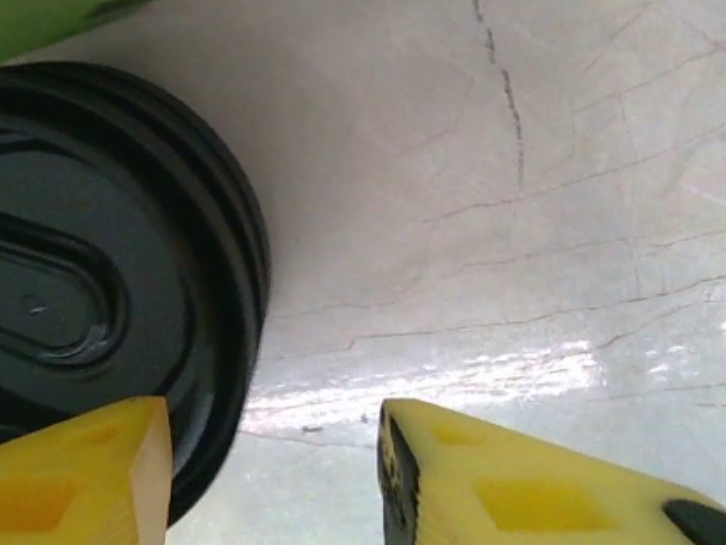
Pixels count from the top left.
**Tell me whether the black lid sits left of the fingers. Return a boolean.**
True

**Along the direction of approach, how far does the black lid lie ahead of the tips, in cm? No need to be exact. Don't use digits.**
Four centimetres.

